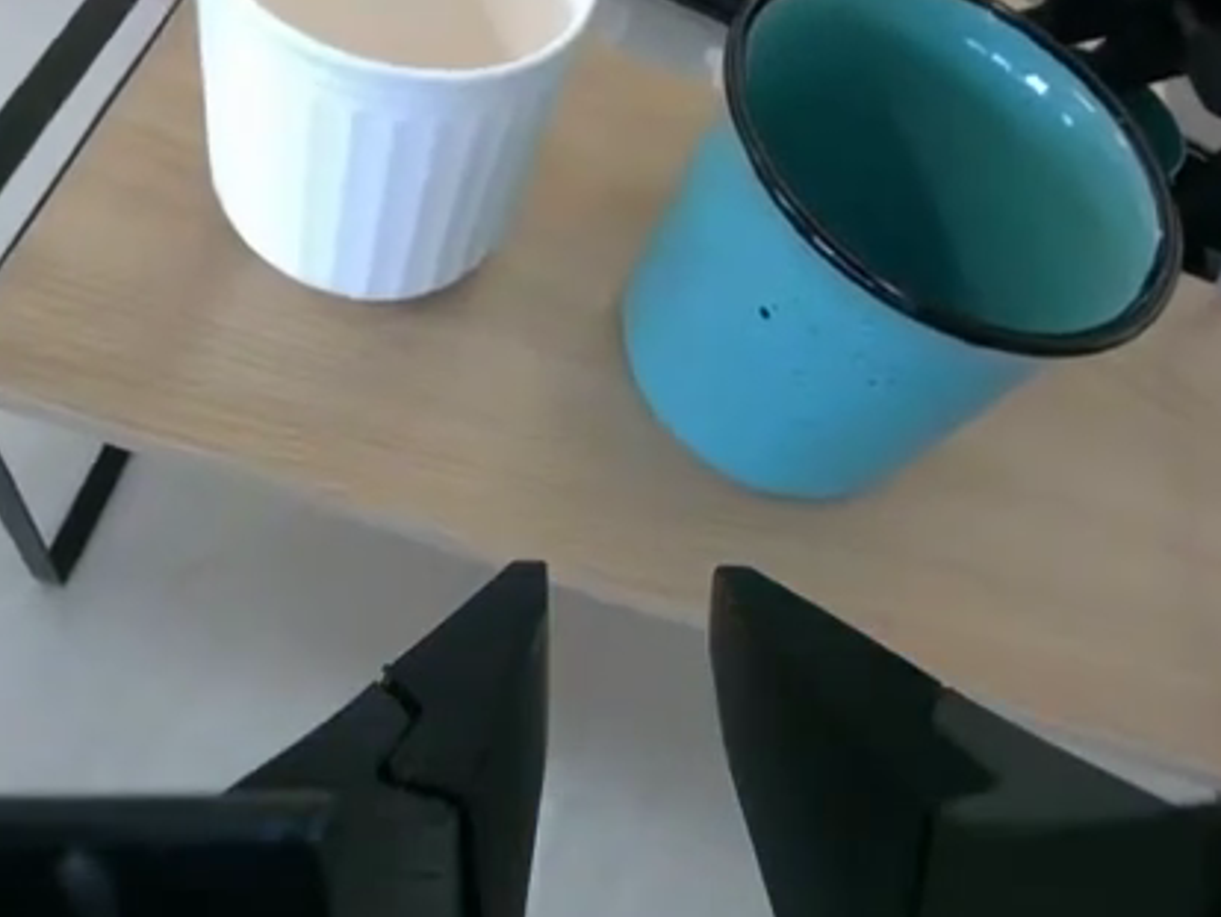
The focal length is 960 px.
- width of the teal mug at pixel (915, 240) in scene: 5.3 inches.
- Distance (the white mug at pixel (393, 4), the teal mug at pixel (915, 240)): 6.4 inches.
